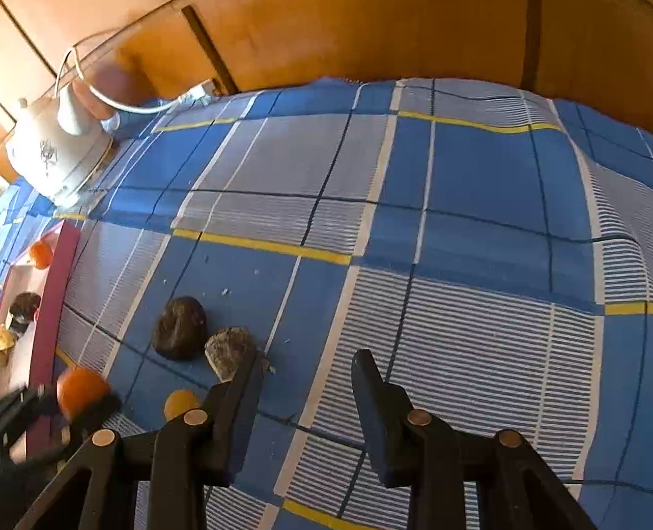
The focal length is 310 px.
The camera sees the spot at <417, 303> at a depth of 17.8 centimetres.
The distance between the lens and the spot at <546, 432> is 12.2 centimetres.
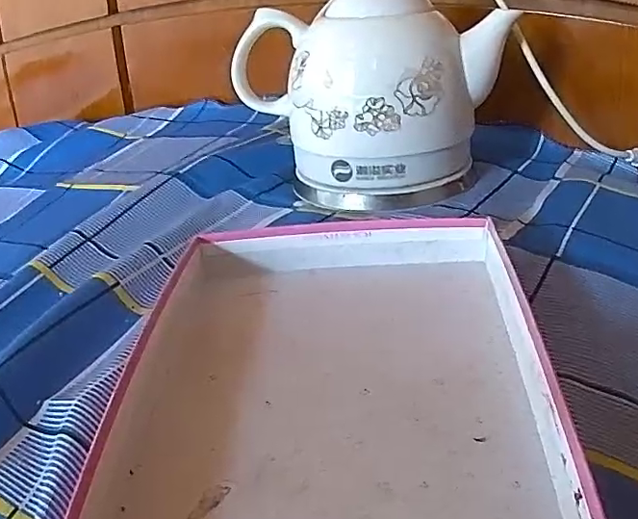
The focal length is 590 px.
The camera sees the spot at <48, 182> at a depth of 64.2 centimetres.
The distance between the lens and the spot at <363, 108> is 41.4 centimetres.
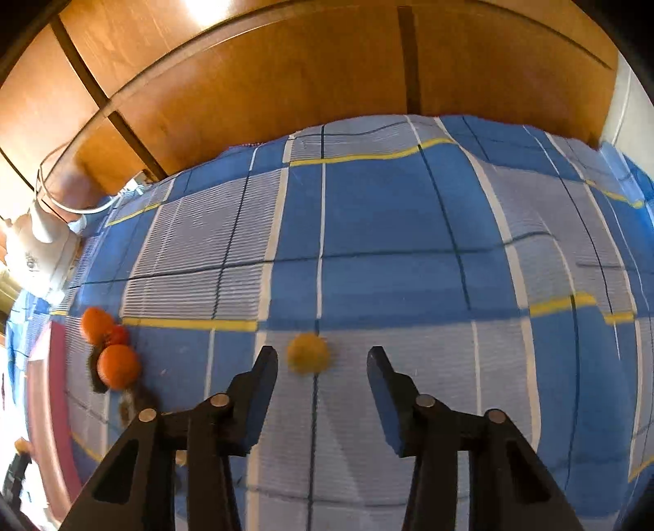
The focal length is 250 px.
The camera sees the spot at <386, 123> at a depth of 22.1 centimetres.
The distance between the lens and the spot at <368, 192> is 18.6 centimetres.
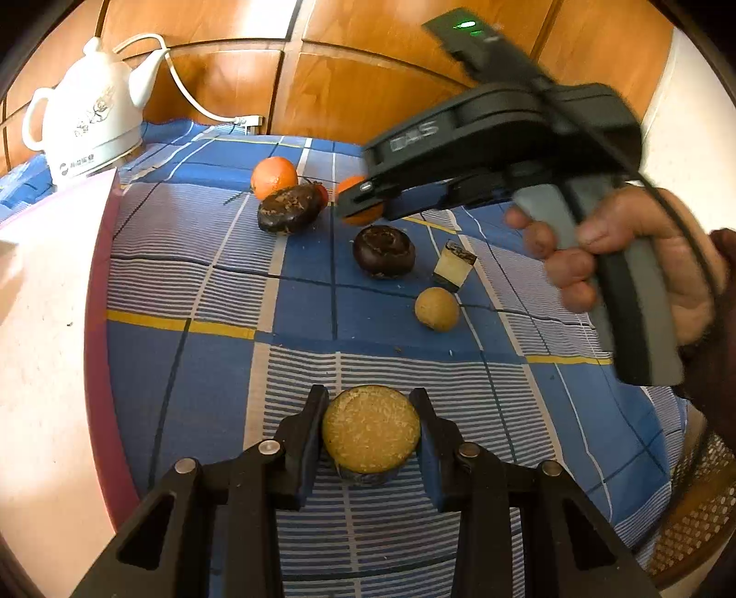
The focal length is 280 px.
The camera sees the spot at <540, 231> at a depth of 10.5 centimetres.
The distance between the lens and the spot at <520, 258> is 29.0 centimetres.
